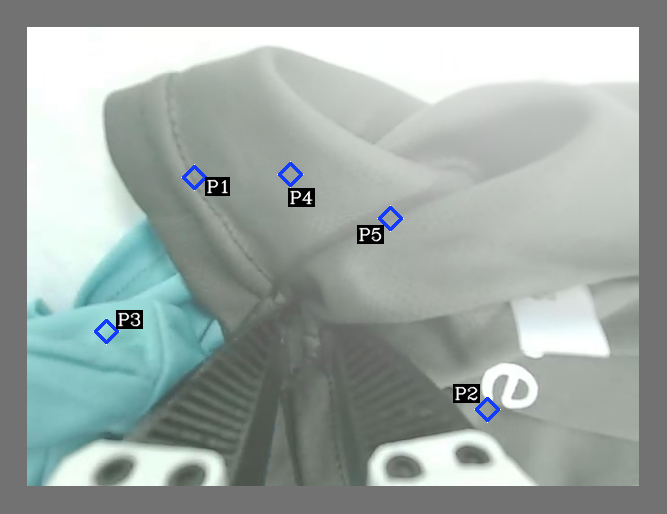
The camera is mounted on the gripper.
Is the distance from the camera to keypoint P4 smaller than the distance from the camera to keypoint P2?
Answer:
yep
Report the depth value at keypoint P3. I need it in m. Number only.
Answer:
0.12
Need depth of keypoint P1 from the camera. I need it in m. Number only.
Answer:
0.12
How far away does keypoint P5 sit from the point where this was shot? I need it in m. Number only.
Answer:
0.11
